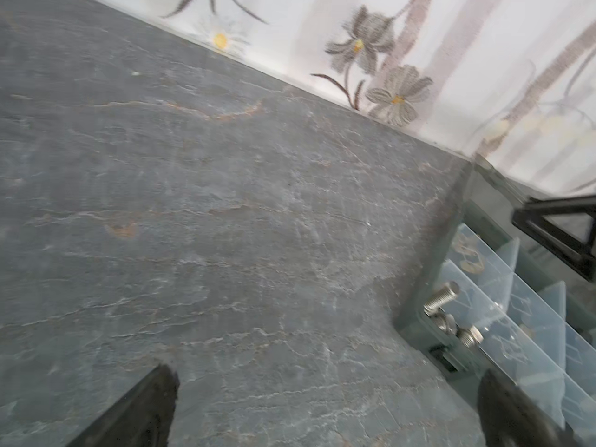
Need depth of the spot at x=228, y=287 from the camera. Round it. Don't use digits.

Twenty-seven centimetres.

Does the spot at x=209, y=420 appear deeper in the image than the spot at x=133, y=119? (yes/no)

No.

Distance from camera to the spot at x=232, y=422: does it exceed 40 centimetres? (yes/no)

No.

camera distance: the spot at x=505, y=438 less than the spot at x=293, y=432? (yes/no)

Yes.

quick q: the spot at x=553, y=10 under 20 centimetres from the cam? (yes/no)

No.

